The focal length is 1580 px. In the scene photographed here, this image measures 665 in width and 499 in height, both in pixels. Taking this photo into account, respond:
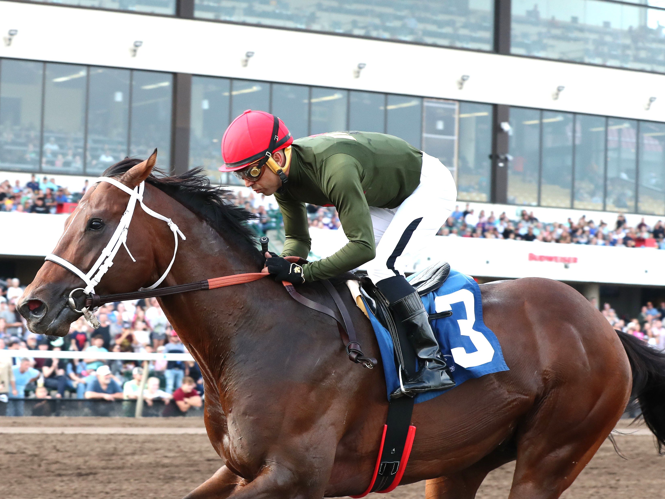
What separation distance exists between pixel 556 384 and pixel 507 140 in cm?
3951

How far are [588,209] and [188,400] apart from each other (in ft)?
101

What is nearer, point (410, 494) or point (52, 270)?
point (52, 270)

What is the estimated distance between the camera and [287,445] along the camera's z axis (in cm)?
594

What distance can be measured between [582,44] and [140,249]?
4414cm

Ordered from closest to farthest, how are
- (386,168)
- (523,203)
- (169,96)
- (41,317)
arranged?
1. (41,317)
2. (386,168)
3. (169,96)
4. (523,203)

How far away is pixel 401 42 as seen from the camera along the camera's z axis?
43.2 metres

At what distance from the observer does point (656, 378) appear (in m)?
7.94

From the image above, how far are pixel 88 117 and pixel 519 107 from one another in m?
14.3

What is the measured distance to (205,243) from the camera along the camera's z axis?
6.45m

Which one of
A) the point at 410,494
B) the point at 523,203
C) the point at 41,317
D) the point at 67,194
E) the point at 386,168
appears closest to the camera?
the point at 41,317

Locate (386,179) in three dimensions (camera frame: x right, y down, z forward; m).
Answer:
(0.23, -0.30, 6.71)

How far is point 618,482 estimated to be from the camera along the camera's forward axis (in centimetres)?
1265

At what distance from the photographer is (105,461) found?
13083 millimetres

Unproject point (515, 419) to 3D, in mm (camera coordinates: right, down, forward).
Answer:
(818, 758, 7040)

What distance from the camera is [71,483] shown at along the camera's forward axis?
451 inches

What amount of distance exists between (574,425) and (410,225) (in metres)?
1.16

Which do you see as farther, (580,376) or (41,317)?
(580,376)

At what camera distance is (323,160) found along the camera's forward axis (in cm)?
634

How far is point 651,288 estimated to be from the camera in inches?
1787

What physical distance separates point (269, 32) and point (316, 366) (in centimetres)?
3448

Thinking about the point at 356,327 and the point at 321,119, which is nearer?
the point at 356,327

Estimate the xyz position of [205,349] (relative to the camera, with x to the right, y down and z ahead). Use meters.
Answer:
(-0.51, 0.40, 6.32)
